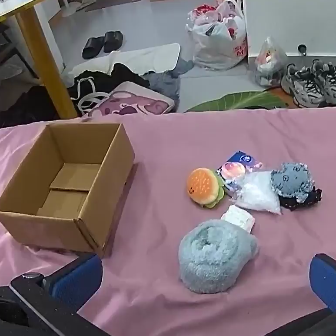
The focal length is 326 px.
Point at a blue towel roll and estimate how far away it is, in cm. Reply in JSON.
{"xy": [213, 256], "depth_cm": 36.2}
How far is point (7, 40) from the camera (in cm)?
134.1
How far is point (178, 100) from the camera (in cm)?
145.1
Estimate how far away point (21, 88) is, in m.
1.501
